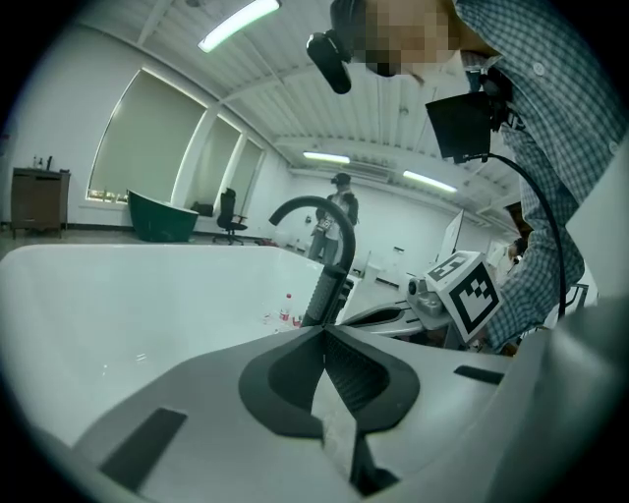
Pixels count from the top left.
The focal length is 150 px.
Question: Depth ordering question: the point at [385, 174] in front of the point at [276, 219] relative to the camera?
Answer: No

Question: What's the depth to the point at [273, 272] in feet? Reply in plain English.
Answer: Looks like 3.9 ft.

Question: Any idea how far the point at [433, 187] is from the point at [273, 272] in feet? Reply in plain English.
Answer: approx 14.3 ft

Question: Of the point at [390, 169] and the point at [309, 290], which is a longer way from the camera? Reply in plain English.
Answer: The point at [390, 169], it's more distant.

